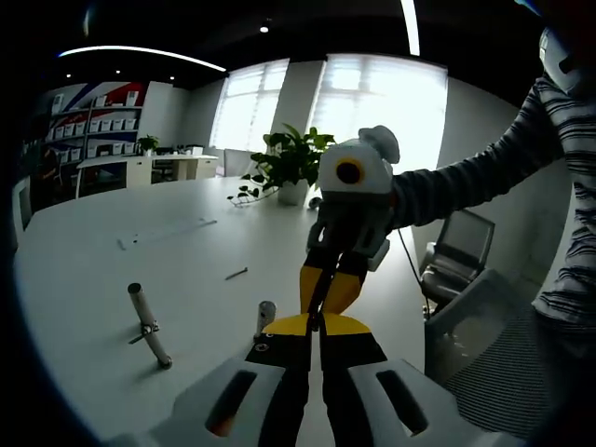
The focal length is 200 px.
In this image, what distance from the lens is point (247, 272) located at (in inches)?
13.71

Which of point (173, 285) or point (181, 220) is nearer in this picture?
point (173, 285)

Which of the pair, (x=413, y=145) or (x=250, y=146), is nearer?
(x=413, y=145)

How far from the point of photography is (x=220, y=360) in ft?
0.556

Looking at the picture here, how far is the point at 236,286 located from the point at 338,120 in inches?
108.06

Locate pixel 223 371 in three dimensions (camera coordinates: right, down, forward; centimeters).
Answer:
(-3.1, 5.0, 5.0)

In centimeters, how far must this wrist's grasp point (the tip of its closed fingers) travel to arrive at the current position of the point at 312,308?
3.3

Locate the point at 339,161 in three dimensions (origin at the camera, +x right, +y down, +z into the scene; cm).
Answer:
(2.6, -6.1, 17.3)

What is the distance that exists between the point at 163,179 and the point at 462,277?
470.1cm

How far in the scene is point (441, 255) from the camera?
1279mm

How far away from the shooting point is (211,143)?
12.011 feet

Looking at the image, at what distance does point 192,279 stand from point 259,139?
3.342 meters

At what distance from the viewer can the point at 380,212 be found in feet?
0.627

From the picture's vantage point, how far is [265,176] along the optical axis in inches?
30.67

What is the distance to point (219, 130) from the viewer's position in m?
3.530

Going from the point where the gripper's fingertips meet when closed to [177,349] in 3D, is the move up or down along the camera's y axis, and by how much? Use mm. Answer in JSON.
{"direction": "down", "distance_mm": 84}

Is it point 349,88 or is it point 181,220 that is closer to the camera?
point 181,220

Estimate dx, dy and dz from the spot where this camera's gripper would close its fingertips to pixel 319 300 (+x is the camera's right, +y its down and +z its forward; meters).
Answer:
(0.004, 0.001, 0.039)

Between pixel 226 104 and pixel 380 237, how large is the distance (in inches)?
178.54

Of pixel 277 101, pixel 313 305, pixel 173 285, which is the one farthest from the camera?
pixel 277 101

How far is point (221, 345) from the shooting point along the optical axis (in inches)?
7.46

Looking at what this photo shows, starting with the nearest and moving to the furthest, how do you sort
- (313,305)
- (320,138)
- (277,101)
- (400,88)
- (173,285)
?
(313,305) → (173,285) → (320,138) → (400,88) → (277,101)

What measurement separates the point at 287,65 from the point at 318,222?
12.392ft

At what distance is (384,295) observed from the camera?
367 millimetres

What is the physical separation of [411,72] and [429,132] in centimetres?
97.4

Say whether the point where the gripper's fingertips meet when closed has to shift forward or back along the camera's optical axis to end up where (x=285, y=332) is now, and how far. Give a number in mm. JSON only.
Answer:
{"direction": "back", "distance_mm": 30}

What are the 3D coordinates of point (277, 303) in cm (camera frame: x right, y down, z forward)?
(-5.3, 11.8, 29.3)
